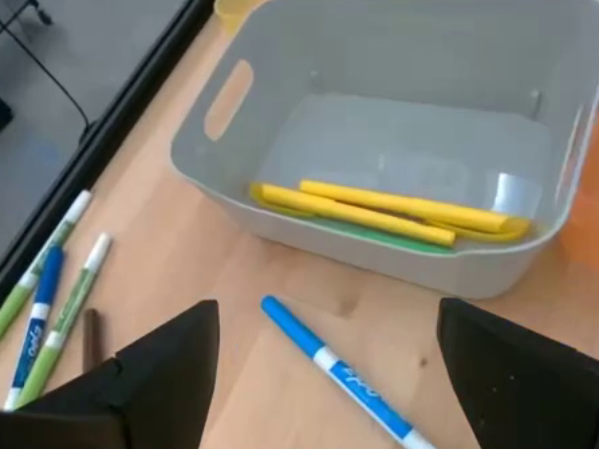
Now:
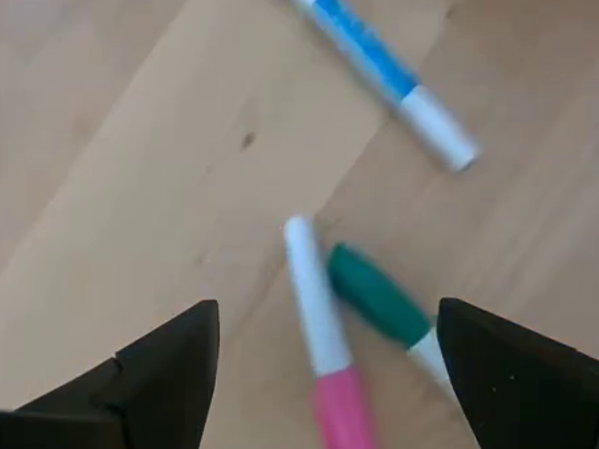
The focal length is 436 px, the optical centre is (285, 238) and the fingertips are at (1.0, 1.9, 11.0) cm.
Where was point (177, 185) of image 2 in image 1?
out of view
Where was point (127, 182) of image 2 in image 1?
out of view
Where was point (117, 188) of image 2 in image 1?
out of view
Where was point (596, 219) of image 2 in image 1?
out of view
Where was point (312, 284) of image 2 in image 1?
out of view
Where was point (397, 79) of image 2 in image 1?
[397, 424]
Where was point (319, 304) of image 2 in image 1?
out of view
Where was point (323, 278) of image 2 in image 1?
out of view
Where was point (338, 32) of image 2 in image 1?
[351, 391]
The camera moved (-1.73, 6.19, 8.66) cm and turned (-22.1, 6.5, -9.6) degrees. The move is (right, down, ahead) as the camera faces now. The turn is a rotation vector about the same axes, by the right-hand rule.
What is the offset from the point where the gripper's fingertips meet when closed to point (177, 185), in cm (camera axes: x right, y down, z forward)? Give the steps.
Same point in image 1: out of view, so can't triangulate
Estimated depth ≈ 15.8 cm
Right of the camera = (x - centre x) × depth / focal length = (177 - 285) × 15.8 / 436 = -3.9 cm
Down from the camera = (y - centre y) × depth / focal length = (185 - 238) × 15.8 / 436 = -1.9 cm
Offset = (right, down, depth) - fingertips = (-3.9, -1.9, 15.8) - (1.0, 1.9, 11.0) = (-4.9, -3.8, 4.8) cm
Would the fingertips close on that exact spot? no
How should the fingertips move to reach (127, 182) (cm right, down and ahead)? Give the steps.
Same point in image 1: out of view, so can't triangulate
Estimated depth ≈ 16.2 cm
Right of the camera = (x - centre x) × depth / focal length = (127 - 285) × 16.2 / 436 = -5.9 cm
Down from the camera = (y - centre y) × depth / focal length = (182 - 238) × 16.2 / 436 = -2.1 cm
Offset = (right, down, depth) - fingertips = (-5.9, -2.1, 16.2) - (1.0, 1.9, 11.0) = (-6.9, -4.0, 5.2) cm
Would the fingertips close on that exact spot? no
